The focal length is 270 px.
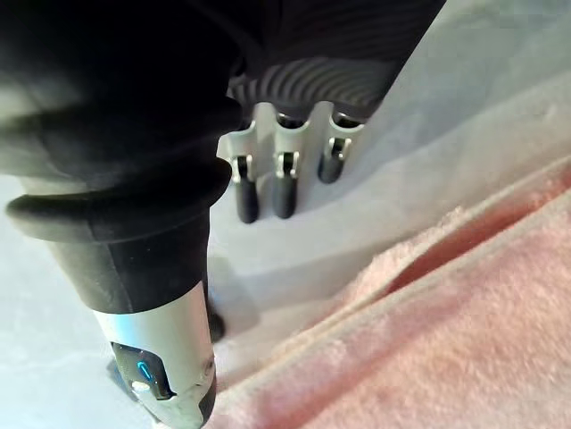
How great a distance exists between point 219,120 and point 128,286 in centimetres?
4.5

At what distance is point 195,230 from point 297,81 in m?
0.054

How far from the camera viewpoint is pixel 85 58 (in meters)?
0.041

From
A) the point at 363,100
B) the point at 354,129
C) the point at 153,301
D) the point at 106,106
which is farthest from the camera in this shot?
the point at 354,129

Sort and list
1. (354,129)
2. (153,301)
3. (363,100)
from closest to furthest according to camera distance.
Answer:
(153,301) → (363,100) → (354,129)

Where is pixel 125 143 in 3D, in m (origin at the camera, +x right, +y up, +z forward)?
(-0.027, 0.014, 0.047)

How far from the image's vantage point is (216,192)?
0.220 ft

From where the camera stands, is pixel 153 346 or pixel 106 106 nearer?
pixel 106 106

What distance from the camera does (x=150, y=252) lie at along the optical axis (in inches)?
2.45

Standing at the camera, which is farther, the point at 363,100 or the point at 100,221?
the point at 363,100

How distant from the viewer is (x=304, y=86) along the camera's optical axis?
84 millimetres

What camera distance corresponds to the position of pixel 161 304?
2.88 inches

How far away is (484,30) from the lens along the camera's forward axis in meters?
0.141

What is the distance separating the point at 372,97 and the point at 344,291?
13.2cm

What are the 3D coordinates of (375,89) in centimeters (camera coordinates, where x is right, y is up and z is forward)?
(3.2, 4.5, 9.0)

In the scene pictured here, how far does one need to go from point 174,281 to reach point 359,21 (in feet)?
0.267

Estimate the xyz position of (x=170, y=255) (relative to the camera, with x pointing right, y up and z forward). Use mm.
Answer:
(-26, -7, 66)

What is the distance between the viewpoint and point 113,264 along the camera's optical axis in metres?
0.061

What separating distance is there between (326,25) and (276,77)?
0.019 metres

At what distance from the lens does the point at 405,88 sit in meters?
0.153

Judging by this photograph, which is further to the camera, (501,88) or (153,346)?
(501,88)

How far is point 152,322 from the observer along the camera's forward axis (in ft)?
0.243

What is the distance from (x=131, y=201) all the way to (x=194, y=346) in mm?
59
